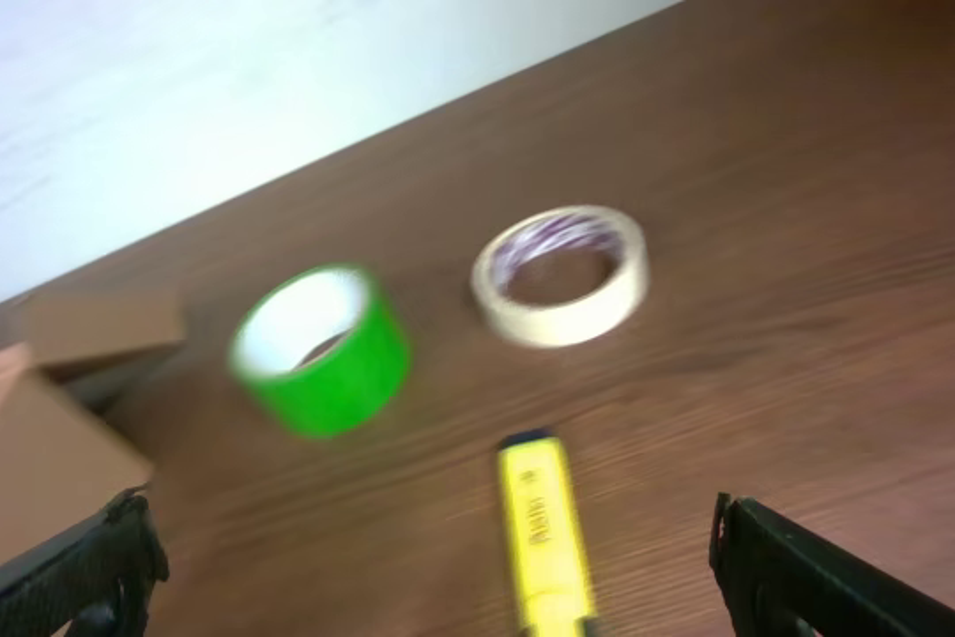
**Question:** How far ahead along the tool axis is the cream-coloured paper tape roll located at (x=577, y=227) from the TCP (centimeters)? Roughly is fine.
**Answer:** Close to 27 centimeters.

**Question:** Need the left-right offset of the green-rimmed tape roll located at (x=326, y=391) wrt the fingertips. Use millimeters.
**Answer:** I'd say 60 millimeters to the left.

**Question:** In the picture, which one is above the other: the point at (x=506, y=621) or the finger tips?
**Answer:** The finger tips appear above the point at (x=506, y=621) in the picture.

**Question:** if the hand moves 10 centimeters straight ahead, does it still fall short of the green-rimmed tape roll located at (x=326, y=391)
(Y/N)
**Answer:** Y.

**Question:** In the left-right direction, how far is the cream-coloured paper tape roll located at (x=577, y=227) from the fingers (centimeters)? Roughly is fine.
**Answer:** About 8 centimeters to the right, I think.

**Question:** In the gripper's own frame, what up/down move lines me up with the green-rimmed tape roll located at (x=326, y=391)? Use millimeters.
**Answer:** You'd move 87 millimeters down.

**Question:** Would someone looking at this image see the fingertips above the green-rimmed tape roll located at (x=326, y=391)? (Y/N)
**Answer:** N.

